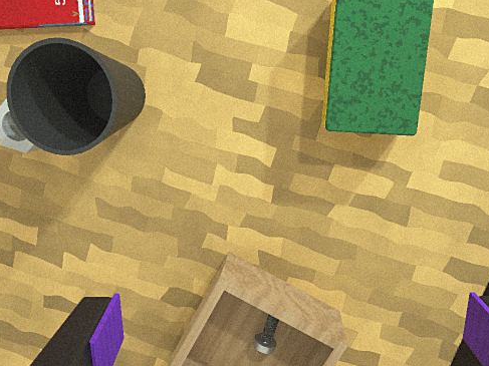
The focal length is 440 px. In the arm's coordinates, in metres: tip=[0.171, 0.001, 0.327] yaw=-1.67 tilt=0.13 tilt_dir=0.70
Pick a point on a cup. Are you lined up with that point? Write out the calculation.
Cup: pixel (70, 95)
Going straight down, the gripper lands at: (289, 151)
Gap right in the picture: about -0.161 m
Gap up in the picture: about 0.045 m
Picture right, in the arm's axes = (cos(yaw), sin(yaw)) = (cos(-1.67), sin(-1.67)) = (-0.099, -0.995)
Picture up, in the arm's axes = (-sin(yaw), cos(yaw)) = (0.995, -0.099)
Move = gap right * picture right + gap up * picture up = -0.161 * (-0.099, -0.995) + 0.045 * (0.995, -0.099) = (0.061, 0.156) m
Target = tip + move = (0.171, 0.001) + (0.061, 0.156) = (0.232, 0.157) m
Length of the move = sqrt(0.061^2 + 0.156^2) = 0.168 m
Lined up (within 0.02 m)? 0.168 >= 0.02, so no
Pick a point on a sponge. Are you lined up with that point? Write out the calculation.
Sponge: pixel (377, 59)
Going straight down, the gripper lands at: (289, 151)
Gap right in the picture: about 0.056 m
Gap up in the picture: about 0.067 m
Picture right, in the arm's axes = (cos(yaw), sin(yaw)) = (cos(-1.67), sin(-1.67)) = (-0.099, -0.995)
Picture up, in the arm's axes = (-sin(yaw), cos(yaw)) = (0.995, -0.099)
Move = gap right * picture right + gap up * picture up = 0.056 * (-0.099, -0.995) + 0.067 * (0.995, -0.099) = (0.061, -0.062) m
Target = tip + move = (0.171, 0.001) + (0.061, -0.062) = (0.232, -0.061) m
Length of the move = sqrt(0.061^2 + (-0.062)^2) = 0.087 m
Lined up (within 0.02 m)? 0.087 >= 0.02, so no
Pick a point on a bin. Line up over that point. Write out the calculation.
Bin: pixel (231, 353)
Going straight down, the gripper lands at: (289, 151)
Gap right in the picture: about -0.047 m
Gap up in the picture: about -0.176 m
Picture right, in the arm's axes = (cos(yaw), sin(yaw)) = (cos(-1.67), sin(-1.67)) = (-0.099, -0.995)
Picture up, in the arm's axes = (-sin(yaw), cos(yaw)) = (0.995, -0.099)
Move = gap right * picture right + gap up * picture up = -0.047 * (-0.099, -0.995) + (-0.176) * (0.995, -0.099) = (-0.170, 0.064) m
Target = tip + move = (0.171, 0.001) + (-0.170, 0.064) = (0.001, 0.065) m
Length of the move = sqrt((-0.170)^2 + 0.064^2) = 0.182 m
Lined up to begin with (within 0.02 m)? 0.182 >= 0.02, so no
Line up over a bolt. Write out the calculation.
Bolt: pixel (266, 337)
Going straight down, the gripper lands at: (289, 151)
Gap right in the picture: about -0.016 m
Gap up in the picture: about -0.150 m
Picture right, in the arm's axes = (cos(yaw), sin(yaw)) = (cos(-1.67), sin(-1.67)) = (-0.099, -0.995)
Picture up, in the arm's axes = (-sin(yaw), cos(yaw)) = (0.995, -0.099)
Move = gap right * picture right + gap up * picture up = -0.016 * (-0.099, -0.995) + (-0.150) * (0.995, -0.099) = (-0.148, 0.031) m
Target = tip + move = (0.171, 0.001) + (-0.148, 0.031) = (0.023, 0.032) m
Length of the move = sqrt((-0.148)^2 + 0.031^2) = 0.151 m
Lined up to begin with (within 0.02 m)? 0.151 >= 0.02, so no
